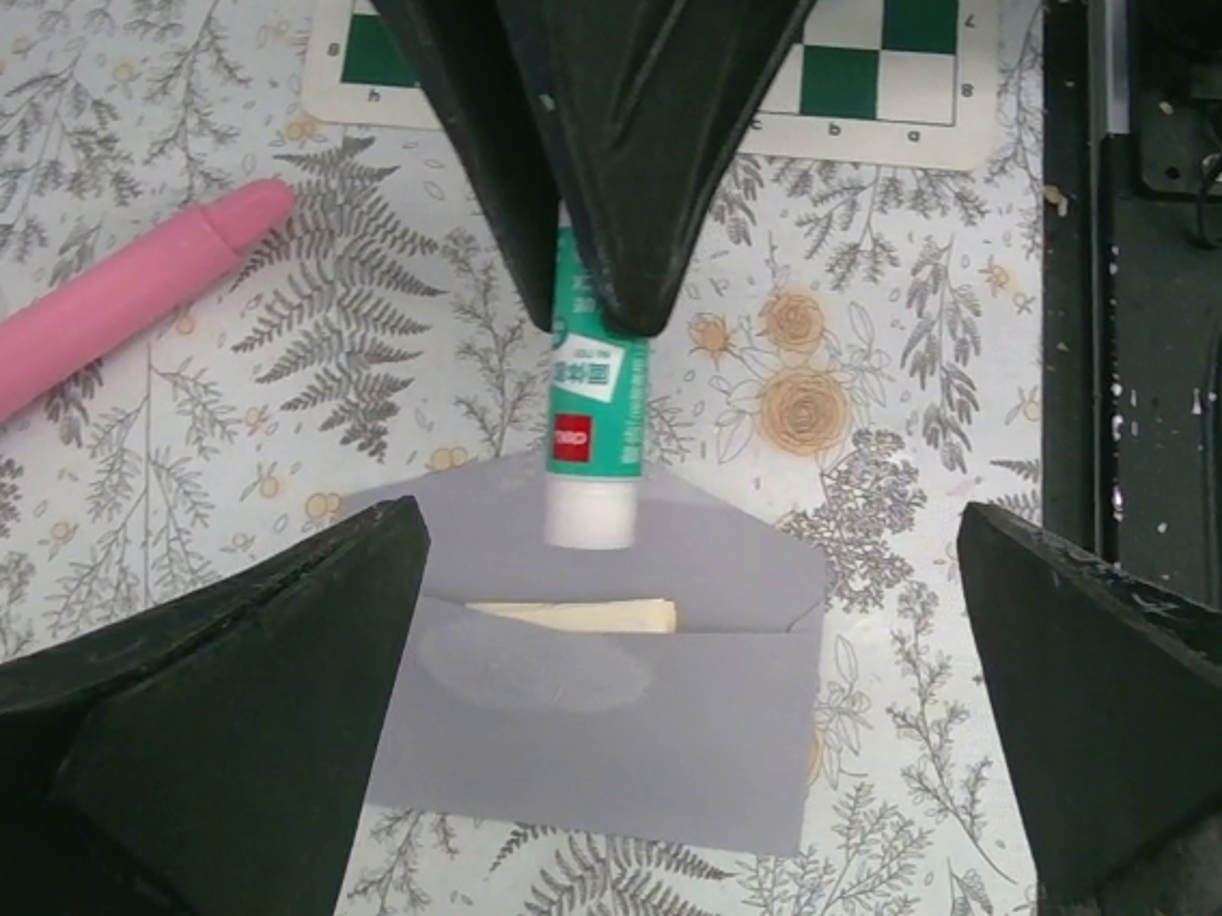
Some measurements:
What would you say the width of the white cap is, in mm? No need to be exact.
16

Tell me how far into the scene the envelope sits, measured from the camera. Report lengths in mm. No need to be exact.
398

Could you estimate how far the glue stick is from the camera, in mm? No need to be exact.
173

